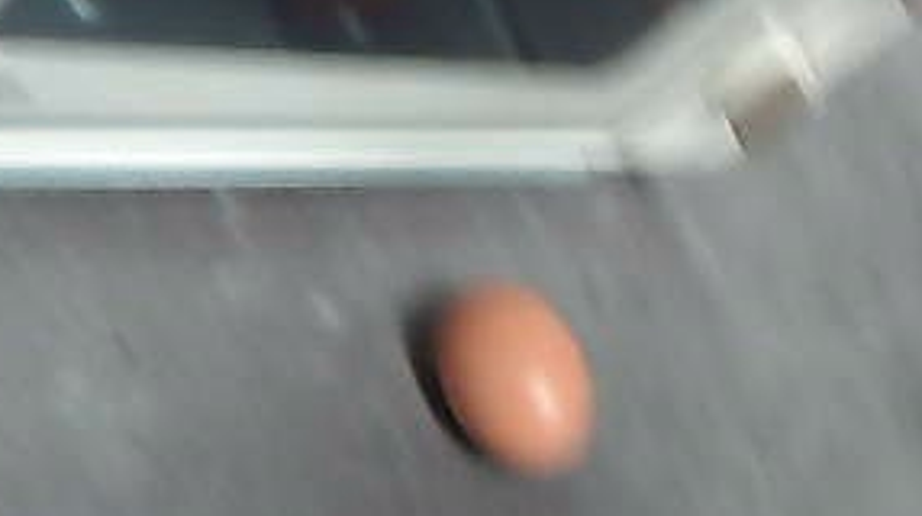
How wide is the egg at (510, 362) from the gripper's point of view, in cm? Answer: 4.5
